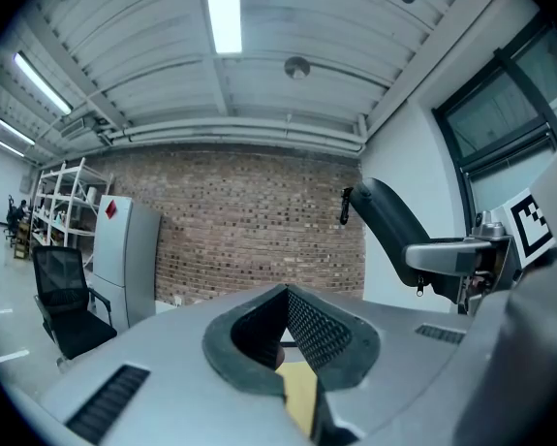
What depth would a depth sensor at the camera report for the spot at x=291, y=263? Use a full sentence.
From the lens, the spot at x=291, y=263 is about 164 cm away.
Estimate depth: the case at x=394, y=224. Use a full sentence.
From the viewpoint of this photo, the case at x=394, y=224 is 14 cm away.
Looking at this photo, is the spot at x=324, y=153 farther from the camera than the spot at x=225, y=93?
yep
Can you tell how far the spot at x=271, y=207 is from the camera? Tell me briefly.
The camera depth at the spot at x=271, y=207 is 170 cm.
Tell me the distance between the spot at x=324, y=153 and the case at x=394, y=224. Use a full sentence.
The vector from the spot at x=324, y=153 to the case at x=394, y=224 has a length of 203 cm.
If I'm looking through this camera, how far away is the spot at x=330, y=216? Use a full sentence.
The picture puts the spot at x=330, y=216 at a depth of 174 cm.
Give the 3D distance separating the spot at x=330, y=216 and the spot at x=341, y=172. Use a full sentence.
The distance of the spot at x=330, y=216 from the spot at x=341, y=172 is about 66 cm.
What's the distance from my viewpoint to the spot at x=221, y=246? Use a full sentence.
The spot at x=221, y=246 has a depth from the camera of 160 cm.
